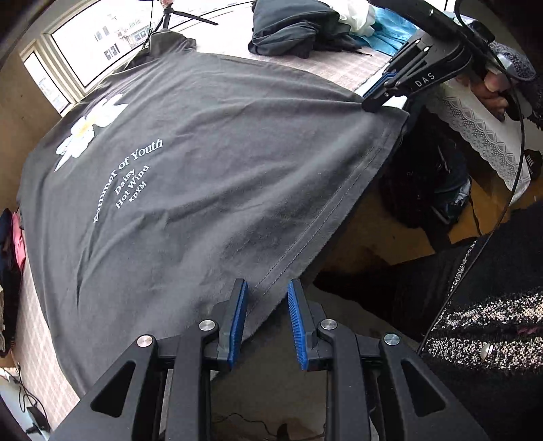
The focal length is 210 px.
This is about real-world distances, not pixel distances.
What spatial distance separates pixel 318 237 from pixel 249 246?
4.8 cm

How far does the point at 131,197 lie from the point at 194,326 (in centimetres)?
16.0

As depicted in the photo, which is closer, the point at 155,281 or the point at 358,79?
the point at 155,281

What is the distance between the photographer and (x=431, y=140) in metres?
0.526

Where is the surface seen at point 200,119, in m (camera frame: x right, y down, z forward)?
(-0.075, -0.121, 0.200)

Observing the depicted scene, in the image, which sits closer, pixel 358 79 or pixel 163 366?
pixel 163 366

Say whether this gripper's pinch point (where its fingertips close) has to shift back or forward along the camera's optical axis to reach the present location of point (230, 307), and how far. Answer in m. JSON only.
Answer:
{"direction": "back", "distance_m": 0.041}

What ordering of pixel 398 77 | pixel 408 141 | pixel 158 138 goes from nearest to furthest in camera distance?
1. pixel 398 77
2. pixel 158 138
3. pixel 408 141

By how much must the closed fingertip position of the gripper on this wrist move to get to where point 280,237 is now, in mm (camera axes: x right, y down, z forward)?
(9, -28, 14)

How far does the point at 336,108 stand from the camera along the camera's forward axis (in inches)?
7.52

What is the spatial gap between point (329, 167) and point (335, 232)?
5.6 centimetres

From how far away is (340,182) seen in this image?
15.8cm

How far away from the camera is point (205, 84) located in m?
0.228

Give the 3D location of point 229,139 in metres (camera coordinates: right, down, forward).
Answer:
(-0.036, -0.085, 0.184)

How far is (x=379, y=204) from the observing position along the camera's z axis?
62.8 cm

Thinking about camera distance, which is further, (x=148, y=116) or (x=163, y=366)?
(x=148, y=116)

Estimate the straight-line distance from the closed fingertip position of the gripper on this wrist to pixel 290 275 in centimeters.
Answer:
1.6

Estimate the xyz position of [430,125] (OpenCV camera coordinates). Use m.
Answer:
(0.629, -0.402, 0.552)

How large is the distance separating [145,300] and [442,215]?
0.817m

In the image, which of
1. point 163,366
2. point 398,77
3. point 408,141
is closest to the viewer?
point 163,366

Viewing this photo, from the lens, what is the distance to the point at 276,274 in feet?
0.443

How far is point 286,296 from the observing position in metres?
0.131

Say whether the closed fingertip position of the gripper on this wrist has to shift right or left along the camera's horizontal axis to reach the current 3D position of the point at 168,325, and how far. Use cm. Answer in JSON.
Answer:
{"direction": "left", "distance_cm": 7.1}

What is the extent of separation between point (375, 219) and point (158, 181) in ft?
2.069

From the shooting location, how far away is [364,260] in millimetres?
580

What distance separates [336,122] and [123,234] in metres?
0.235

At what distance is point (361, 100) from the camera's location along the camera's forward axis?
194 millimetres
